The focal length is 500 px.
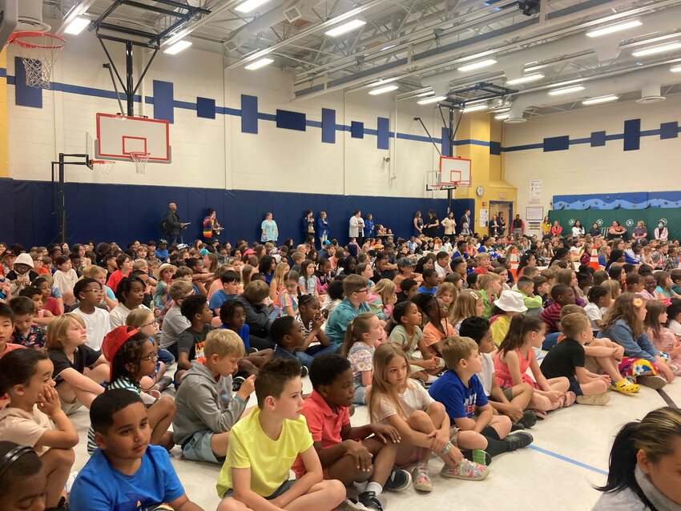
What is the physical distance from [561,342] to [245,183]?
43.5ft

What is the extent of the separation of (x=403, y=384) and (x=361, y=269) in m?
4.47

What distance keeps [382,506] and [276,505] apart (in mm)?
775

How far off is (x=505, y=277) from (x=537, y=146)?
18762 millimetres

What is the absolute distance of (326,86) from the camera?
16.4 metres

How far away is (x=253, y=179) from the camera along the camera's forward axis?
16469mm

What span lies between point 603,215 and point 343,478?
71.2 ft

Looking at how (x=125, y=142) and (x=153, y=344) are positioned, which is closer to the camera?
(x=153, y=344)

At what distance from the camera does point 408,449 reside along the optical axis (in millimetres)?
3088

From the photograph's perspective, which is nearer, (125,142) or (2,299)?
(2,299)

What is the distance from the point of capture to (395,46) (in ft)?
47.2

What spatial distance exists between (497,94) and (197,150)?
12097 millimetres

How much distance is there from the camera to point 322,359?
283 cm

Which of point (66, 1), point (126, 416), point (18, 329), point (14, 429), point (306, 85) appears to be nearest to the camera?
point (126, 416)

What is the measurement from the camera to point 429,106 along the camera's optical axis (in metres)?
21.5

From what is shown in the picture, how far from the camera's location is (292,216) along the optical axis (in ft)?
57.0

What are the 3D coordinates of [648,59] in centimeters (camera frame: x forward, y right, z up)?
(1617, 1001, 637)

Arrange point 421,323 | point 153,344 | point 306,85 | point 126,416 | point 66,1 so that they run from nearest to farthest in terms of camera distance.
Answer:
point 126,416 → point 153,344 → point 421,323 → point 66,1 → point 306,85

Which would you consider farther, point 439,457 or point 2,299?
point 2,299

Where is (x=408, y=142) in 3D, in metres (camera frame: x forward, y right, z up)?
(20.70, 2.82, 4.68)

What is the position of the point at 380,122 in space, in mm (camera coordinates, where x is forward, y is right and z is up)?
(19734, 1573, 5260)

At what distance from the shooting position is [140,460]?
6.75ft

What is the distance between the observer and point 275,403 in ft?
7.70
